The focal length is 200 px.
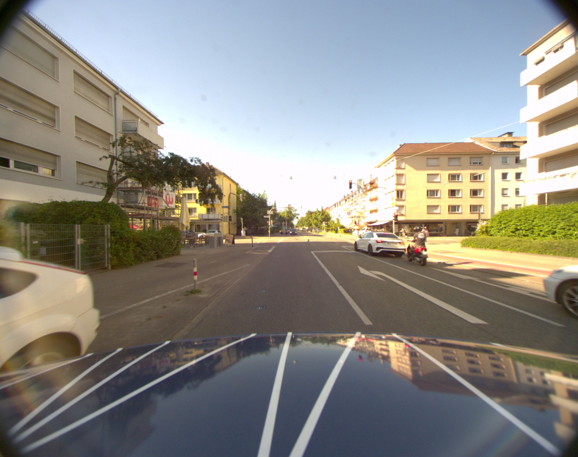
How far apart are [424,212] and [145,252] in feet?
132

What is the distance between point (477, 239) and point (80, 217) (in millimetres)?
21361

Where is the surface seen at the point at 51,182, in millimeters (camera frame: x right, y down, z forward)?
(-13249, -2678, 11283)

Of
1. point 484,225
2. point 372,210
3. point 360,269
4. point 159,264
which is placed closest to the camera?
point 360,269

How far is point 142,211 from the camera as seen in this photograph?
59.1 feet

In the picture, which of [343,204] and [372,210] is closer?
[372,210]

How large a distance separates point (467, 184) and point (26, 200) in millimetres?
51234

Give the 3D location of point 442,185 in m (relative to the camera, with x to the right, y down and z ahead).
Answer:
(26.56, -7.97, 35.44)

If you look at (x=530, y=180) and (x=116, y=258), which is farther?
(x=530, y=180)

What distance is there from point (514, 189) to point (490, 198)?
4.35 m

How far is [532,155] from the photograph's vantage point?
14.7 m

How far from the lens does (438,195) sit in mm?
35665

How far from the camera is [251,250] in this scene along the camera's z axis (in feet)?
53.5

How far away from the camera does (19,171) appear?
12.0m

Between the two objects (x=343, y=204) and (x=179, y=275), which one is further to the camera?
(x=343, y=204)

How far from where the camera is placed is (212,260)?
1036cm

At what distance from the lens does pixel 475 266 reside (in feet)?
28.2

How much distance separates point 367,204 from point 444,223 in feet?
68.3

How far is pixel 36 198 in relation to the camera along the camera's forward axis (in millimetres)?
10643

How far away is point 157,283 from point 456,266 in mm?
11444

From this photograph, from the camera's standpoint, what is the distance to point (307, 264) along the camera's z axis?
904cm

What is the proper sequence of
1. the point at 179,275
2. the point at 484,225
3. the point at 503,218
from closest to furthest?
the point at 179,275, the point at 503,218, the point at 484,225

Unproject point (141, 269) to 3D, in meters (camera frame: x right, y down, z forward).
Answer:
(-5.69, 1.50, 7.77)
